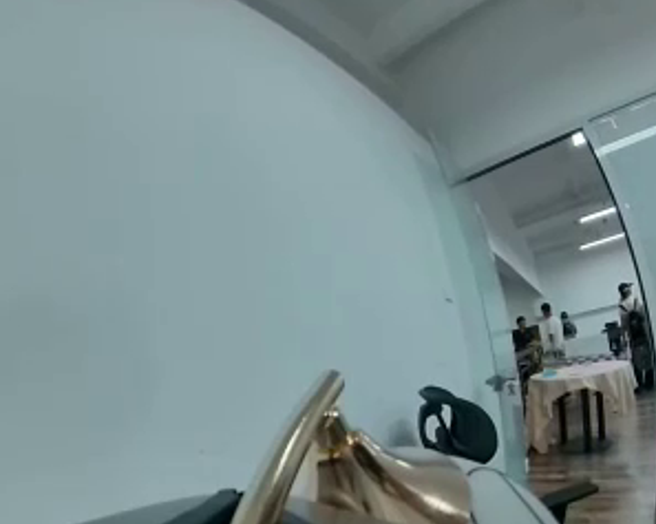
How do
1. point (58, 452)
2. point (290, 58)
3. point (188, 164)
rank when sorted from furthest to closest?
1. point (290, 58)
2. point (188, 164)
3. point (58, 452)

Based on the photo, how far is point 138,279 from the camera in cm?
47.4

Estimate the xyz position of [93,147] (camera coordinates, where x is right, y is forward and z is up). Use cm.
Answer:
(-39.1, 48.7, 22.1)

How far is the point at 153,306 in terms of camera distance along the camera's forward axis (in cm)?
48.0

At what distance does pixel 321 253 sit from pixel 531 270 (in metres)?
6.078

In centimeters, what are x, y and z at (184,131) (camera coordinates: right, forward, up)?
(-29.1, 66.3, 29.1)

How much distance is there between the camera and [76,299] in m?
0.384

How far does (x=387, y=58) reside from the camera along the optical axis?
2459 mm

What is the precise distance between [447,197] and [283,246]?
1.477 meters

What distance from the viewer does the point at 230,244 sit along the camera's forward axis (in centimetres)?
65.5

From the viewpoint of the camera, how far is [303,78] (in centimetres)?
119.1

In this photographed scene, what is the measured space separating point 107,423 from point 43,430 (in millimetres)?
91

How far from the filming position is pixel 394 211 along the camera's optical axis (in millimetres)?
1352

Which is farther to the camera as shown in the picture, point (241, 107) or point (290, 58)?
point (290, 58)

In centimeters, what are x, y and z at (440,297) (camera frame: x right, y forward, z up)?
(48.4, 145.6, -14.1)

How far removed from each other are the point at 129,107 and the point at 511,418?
1788mm

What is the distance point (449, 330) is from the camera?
1.429 m

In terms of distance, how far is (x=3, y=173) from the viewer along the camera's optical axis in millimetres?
350

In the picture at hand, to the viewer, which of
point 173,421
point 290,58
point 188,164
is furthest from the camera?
point 290,58

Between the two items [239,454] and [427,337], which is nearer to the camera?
[239,454]

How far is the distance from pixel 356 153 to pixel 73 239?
3.465ft

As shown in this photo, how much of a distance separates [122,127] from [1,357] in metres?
0.468

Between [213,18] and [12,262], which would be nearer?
[12,262]
